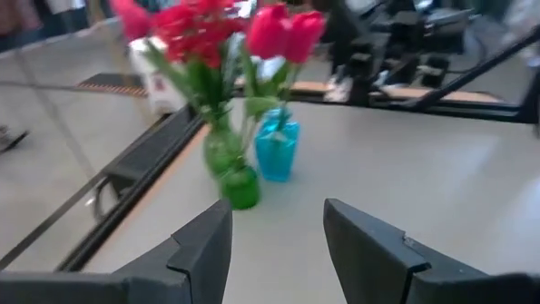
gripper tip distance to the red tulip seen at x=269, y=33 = 19.4 cm
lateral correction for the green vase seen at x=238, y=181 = Left
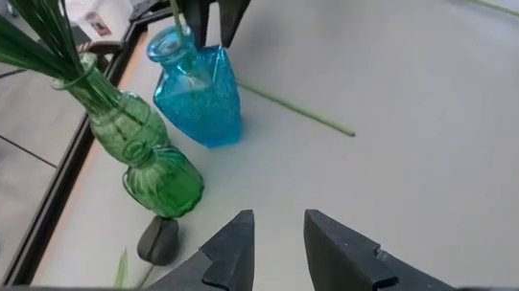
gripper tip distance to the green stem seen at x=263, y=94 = 30.5 cm
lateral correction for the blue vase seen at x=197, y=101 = Left
